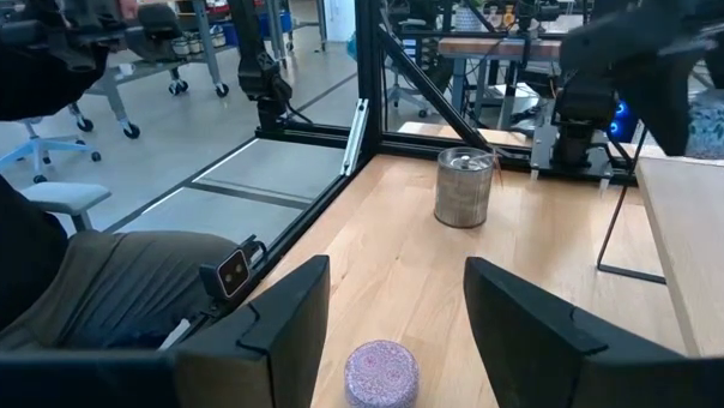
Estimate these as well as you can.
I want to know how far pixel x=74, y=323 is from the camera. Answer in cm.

~65.2 centimeters.

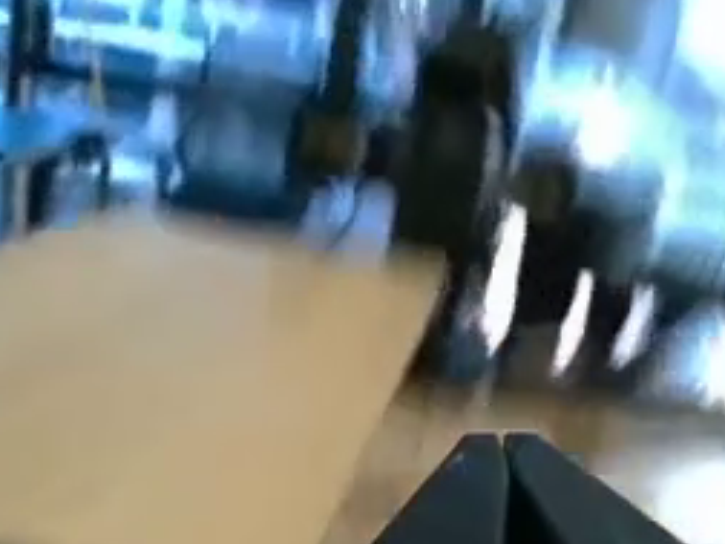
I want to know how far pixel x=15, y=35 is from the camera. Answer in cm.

~341.3 centimeters.

